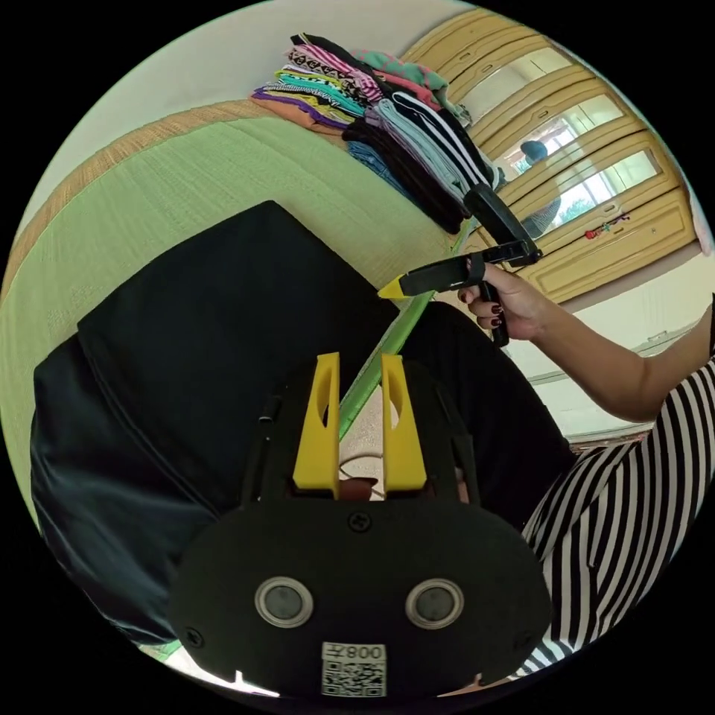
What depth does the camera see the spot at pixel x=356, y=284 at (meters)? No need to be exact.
0.31 meters.
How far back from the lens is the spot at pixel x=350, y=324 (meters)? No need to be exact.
0.29 meters.
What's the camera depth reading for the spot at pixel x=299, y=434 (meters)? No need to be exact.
0.08 meters.
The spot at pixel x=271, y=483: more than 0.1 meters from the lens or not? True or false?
False.
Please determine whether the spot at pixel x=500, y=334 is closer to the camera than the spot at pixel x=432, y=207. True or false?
True.
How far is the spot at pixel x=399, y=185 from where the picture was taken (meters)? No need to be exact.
0.48 meters.
